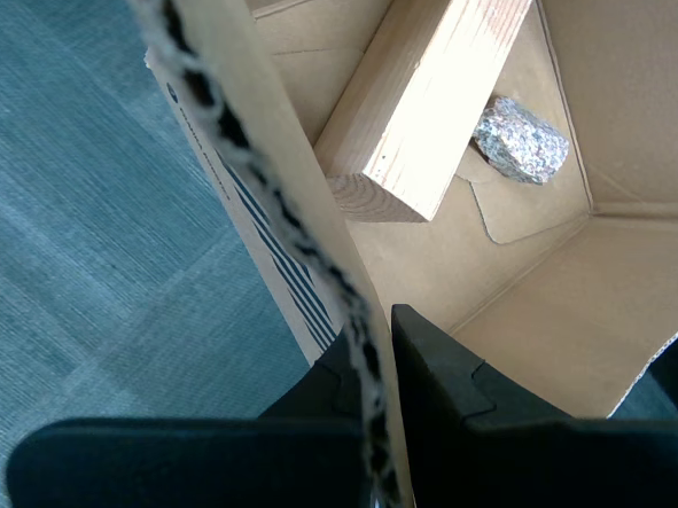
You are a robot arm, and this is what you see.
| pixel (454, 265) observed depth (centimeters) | 30.4 |
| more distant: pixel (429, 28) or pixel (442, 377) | pixel (429, 28) |
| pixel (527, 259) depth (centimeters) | 33.5 |
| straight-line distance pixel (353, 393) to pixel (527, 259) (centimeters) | 30.6 |
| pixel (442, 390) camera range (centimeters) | 6.6 |
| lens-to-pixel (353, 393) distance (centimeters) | 6.3 |
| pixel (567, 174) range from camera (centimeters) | 34.2 |
